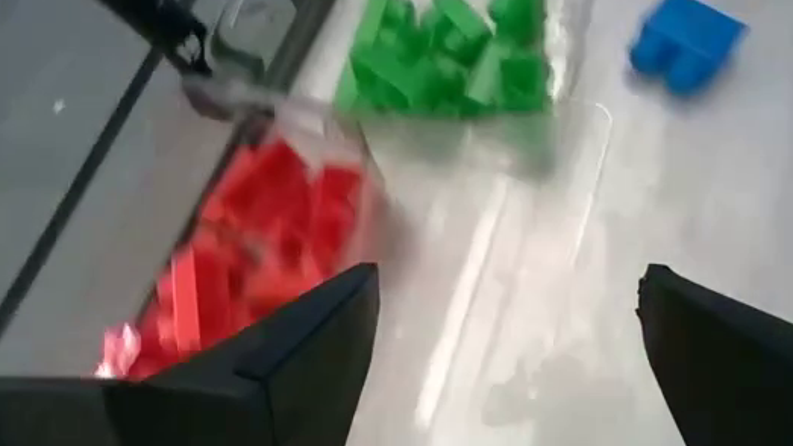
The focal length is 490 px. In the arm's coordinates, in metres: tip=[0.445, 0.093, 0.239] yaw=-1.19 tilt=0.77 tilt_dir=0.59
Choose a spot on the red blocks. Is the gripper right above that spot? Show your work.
Red blocks: at (263, 222)
Going straight down, the gripper lands at: (538, 371)
Error right in the picture ~ -0.190 m
Error up in the picture ~ 0.103 m
Picture right, in the arm's axes = (cos(yaw), sin(yaw)) = (cos(-1.19), sin(-1.19)) = (0.372, -0.928)
Picture up, in the arm's axes = (-sin(yaw), cos(yaw)) = (0.928, 0.372)
Move = error right * picture right + error up * picture up = -0.190 * (0.372, -0.928) + 0.103 * (0.928, 0.372) = (0.025, 0.215) m
New position = tip + move = (0.445, 0.093) + (0.025, 0.215) = (0.470, 0.308) m
Distance to move = sqrt(0.025**2 + 0.215**2) = 0.216 m
Lined up (within 0.02 m)? 0.216 >= 0.02, so no
